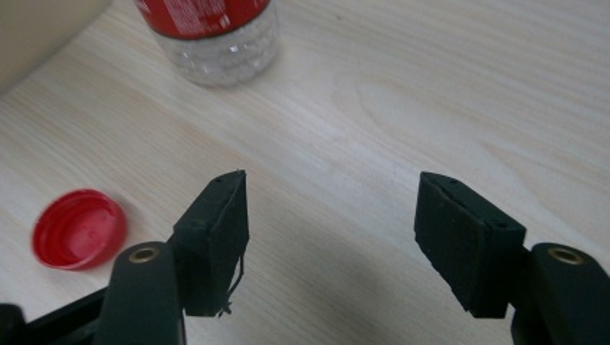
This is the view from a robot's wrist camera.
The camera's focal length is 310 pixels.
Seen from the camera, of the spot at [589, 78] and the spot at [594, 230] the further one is the spot at [589, 78].
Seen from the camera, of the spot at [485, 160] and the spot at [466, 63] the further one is the spot at [466, 63].
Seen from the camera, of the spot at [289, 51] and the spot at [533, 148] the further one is the spot at [289, 51].
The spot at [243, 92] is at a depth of 0.17 meters.
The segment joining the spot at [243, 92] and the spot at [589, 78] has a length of 0.19 meters.
